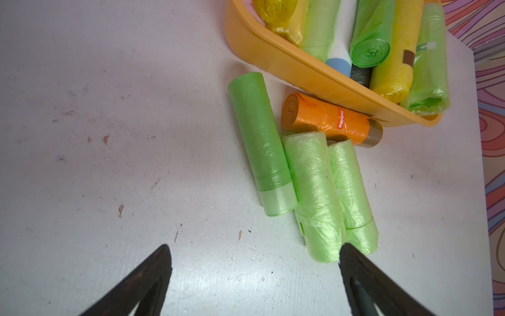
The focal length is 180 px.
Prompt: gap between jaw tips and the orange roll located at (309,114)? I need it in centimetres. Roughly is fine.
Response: about 16 cm

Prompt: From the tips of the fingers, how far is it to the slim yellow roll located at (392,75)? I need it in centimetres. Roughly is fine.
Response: about 26 cm

